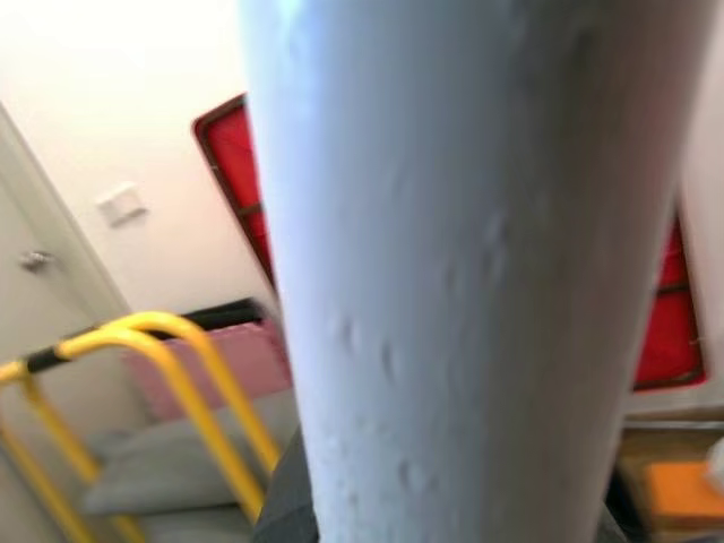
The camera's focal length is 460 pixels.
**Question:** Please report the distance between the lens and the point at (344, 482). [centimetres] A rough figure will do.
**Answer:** Roughly 6 cm.

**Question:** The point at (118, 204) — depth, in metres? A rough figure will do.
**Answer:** That's 1.15 m.

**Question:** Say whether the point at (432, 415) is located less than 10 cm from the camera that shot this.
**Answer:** Yes

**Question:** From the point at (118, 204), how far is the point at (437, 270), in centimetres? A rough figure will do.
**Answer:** Close to 128 cm.

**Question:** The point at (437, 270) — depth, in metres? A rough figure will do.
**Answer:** Maybe 0.05 m.

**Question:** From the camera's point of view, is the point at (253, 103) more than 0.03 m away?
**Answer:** Yes

